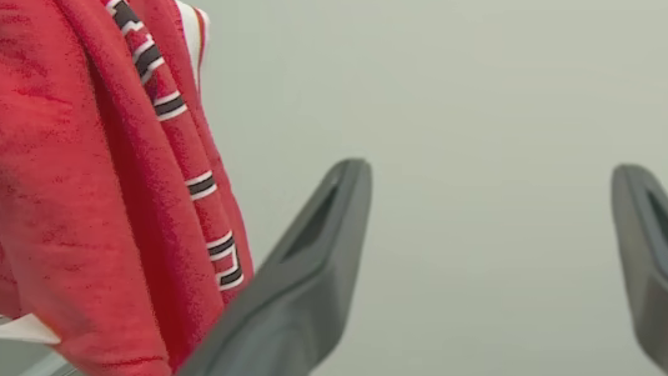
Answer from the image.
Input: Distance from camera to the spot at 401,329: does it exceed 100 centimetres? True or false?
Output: false
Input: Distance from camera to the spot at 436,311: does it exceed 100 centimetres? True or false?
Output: false
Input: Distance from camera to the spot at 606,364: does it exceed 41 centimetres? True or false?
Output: true
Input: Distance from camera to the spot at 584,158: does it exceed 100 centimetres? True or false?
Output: false
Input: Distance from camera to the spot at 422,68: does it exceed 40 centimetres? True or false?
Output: true
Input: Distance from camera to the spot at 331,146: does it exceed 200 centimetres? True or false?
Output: false
